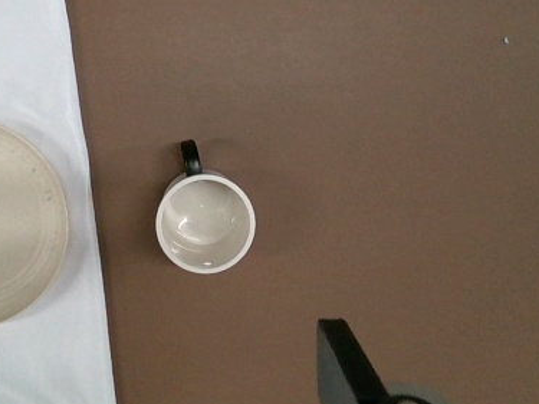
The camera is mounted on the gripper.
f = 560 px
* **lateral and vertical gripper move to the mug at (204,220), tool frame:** 1.2 in right, 3.6 in down
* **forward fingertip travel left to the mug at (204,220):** 17.2 in
